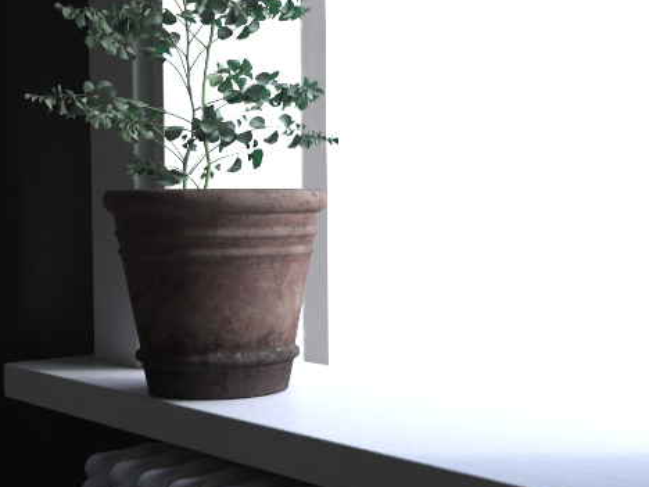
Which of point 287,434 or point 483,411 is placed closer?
point 287,434

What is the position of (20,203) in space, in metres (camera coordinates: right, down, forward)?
(-0.75, -0.10, 3.17)

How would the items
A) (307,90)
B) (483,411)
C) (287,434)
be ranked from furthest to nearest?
(307,90) > (483,411) > (287,434)

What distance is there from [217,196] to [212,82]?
35cm

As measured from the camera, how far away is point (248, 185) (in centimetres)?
260

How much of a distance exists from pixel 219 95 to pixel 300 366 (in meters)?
0.59

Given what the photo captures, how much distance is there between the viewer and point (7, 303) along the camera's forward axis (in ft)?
10.7

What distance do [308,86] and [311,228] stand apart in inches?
9.5

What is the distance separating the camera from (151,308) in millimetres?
2036

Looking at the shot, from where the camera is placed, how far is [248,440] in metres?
1.84

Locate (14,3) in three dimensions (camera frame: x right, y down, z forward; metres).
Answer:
(-0.76, -0.59, 3.16)

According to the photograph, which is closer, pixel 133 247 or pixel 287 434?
pixel 287 434

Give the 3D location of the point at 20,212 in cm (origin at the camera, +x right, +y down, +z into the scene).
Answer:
(-75, -8, 317)

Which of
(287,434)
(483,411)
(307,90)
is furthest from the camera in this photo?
(307,90)

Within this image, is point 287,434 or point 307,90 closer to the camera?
point 287,434

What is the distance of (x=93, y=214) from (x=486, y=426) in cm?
111

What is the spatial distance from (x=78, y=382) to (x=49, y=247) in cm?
84

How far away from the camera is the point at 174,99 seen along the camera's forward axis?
2.39 m

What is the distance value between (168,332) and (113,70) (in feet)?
2.20

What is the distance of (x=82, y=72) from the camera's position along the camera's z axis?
2.88m

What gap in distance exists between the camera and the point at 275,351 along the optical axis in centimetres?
206

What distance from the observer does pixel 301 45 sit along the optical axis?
8.76ft

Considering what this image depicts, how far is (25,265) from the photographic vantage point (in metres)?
3.16
